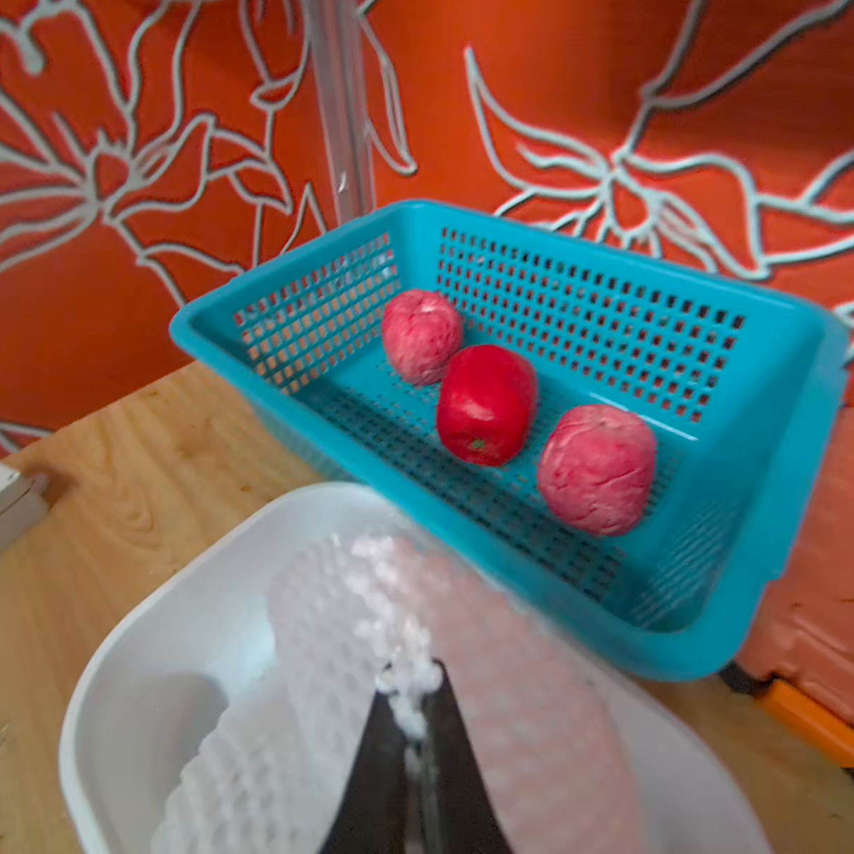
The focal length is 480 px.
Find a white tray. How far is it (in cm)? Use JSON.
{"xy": [185, 653], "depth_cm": 22.9}
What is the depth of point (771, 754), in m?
0.221
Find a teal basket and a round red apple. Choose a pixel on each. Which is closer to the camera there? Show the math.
Teal basket: pixel (717, 357), depth: about 32.7 cm
Round red apple: pixel (598, 464), depth: about 27.0 cm
Comparison: 27.0 < 32.7
Closer: round red apple
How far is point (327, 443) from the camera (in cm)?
23.4
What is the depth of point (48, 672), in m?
0.268
